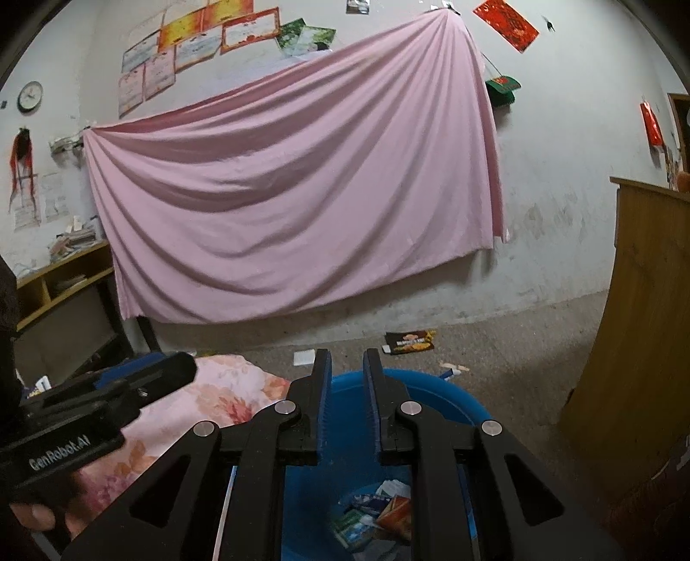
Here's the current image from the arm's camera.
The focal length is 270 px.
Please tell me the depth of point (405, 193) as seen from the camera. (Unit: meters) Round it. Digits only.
0.92
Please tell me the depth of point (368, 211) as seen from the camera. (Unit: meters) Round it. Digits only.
0.94
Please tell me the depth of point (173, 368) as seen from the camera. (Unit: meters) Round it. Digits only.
0.11
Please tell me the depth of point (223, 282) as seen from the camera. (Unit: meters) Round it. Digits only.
1.00
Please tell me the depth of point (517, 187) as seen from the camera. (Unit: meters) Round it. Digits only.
0.95
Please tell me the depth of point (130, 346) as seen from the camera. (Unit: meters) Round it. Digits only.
1.25
